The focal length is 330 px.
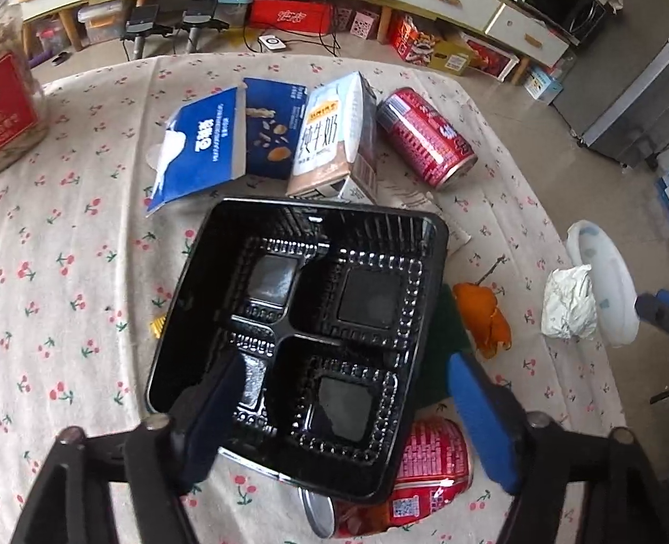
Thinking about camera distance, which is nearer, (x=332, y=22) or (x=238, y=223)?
(x=238, y=223)

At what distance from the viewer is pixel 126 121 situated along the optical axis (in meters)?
0.208

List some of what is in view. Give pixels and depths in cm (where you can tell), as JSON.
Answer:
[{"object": "black tray", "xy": [306, 318], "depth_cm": 14.4}, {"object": "crushed red can", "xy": [402, 473]}]

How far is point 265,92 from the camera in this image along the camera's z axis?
23.1 centimetres

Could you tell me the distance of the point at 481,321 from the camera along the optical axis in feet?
0.602

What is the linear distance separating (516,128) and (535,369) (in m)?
1.149

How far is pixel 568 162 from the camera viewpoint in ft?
3.530

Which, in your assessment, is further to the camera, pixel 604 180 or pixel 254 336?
pixel 604 180

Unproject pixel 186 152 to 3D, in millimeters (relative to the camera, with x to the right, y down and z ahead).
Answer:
(-90, -72, 177)

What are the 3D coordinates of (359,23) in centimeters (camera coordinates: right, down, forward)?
(8.0, -90.5, 94.5)

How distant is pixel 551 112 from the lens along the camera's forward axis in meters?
1.279

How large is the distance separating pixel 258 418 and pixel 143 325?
8.6 cm

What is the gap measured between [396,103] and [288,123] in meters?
0.090

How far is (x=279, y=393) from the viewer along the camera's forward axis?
131mm

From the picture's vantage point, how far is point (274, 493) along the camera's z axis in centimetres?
14.5

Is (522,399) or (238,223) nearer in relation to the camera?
(238,223)

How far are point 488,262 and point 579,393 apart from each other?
0.155 metres

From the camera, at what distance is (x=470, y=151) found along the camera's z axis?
23.1 cm
